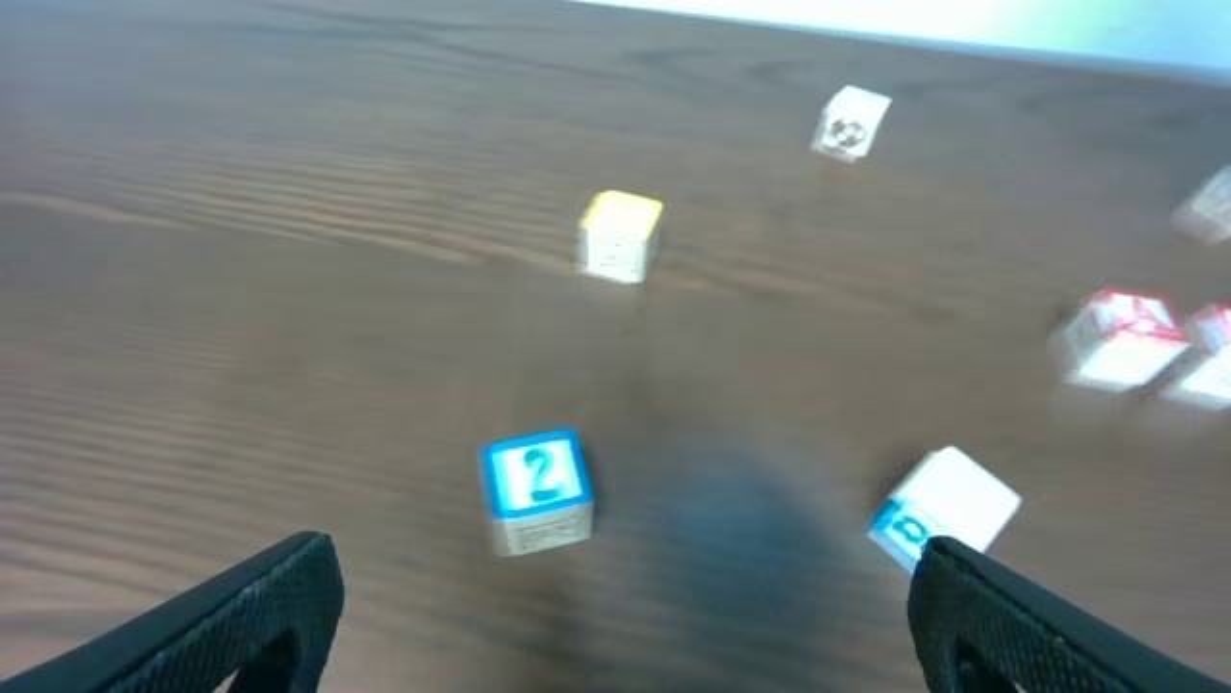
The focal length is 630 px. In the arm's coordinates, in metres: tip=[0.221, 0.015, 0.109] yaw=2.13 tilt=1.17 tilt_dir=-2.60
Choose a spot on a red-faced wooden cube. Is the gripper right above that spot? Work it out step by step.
Red-faced wooden cube: at (1122, 339)
Going straight down, the gripper lands: below the image
Error right in the image ≈ 0.229 m
Error up in the image ≈ 0.148 m
Image right, in the arm's axes = (cos(yaw), sin(yaw)) = (cos(2.13), sin(2.13)) = (-0.531, 0.848)
Image up, in the arm's axes = (-sin(yaw), cos(yaw)) = (-0.848, -0.531)
Move = error right · image right + error up · image up = 0.229 · (-0.531, 0.848) + 0.148 · (-0.848, -0.531) = (-0.247, 0.116) m
Goal = tip + move = (0.221, 0.015) + (-0.247, 0.116) = (-0.026, 0.131) m
Length of the move = √((-0.247)² + 0.116²) = 0.273 m
Lined up (within 0.02 m)? 0.273 ≥ 0.02, so no
